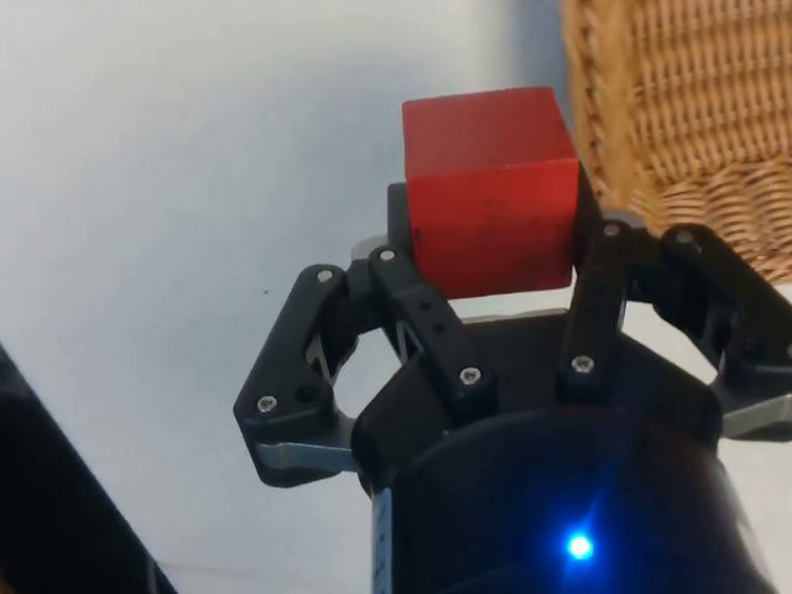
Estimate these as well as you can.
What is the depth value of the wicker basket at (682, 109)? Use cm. Estimated at 35.8cm.
